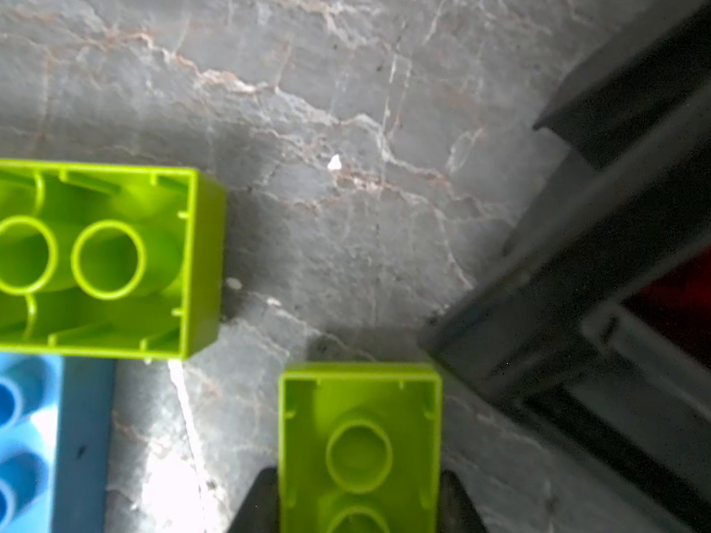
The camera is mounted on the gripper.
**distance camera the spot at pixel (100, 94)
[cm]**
About 10 cm.

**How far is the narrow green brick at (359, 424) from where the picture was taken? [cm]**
About 9 cm.

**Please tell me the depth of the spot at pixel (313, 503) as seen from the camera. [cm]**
About 9 cm.

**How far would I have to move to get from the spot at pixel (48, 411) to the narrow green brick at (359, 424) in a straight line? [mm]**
About 57 mm.

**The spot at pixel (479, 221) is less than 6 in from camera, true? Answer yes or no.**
Yes.

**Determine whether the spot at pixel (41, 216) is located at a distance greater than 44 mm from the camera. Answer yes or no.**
Yes.

